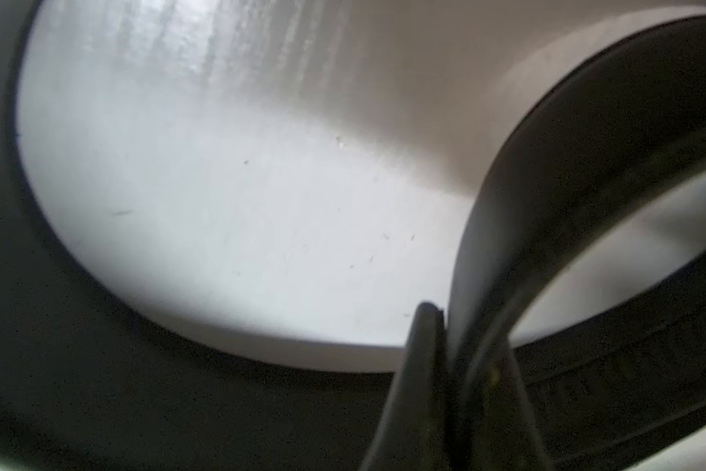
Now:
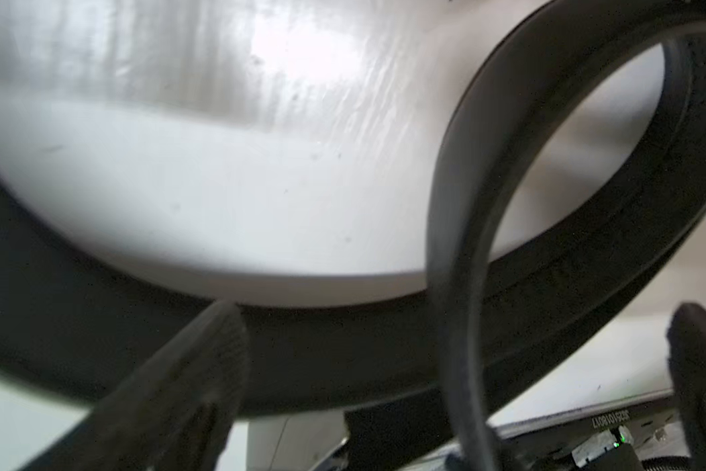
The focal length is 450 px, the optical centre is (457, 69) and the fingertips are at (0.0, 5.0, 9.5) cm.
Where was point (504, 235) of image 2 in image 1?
[530, 321]
